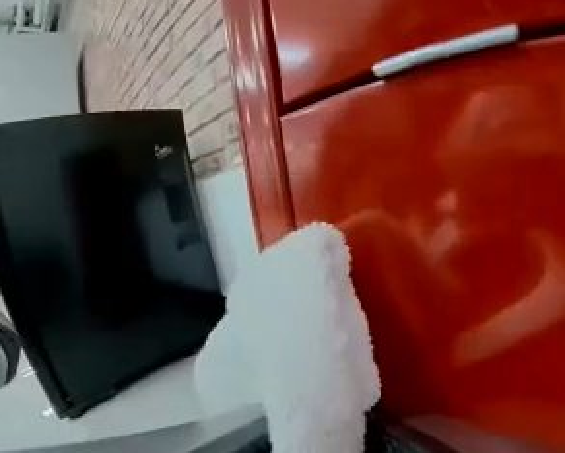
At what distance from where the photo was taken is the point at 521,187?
5.4cm

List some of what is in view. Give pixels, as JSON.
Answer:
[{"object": "cloth", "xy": [311, 345]}]

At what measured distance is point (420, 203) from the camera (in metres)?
0.074

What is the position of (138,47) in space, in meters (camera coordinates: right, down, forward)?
(-0.483, -0.586, 0.880)

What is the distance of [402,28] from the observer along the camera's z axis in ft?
0.221

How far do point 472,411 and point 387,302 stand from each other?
0.151 feet

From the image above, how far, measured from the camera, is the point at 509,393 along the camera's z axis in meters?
0.060

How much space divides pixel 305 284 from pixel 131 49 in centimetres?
120.1

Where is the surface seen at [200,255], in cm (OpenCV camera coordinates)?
(-16.8, 5.8, 60.2)

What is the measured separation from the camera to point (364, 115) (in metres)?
0.082

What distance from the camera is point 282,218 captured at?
115mm

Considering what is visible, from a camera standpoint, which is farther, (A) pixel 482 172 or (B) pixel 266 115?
(B) pixel 266 115

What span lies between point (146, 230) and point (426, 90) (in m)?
0.545

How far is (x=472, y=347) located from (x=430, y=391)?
0.025m

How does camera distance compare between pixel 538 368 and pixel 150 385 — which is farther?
pixel 150 385

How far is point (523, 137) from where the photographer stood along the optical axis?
52 mm

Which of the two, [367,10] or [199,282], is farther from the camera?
[199,282]

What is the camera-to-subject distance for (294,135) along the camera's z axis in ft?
0.340
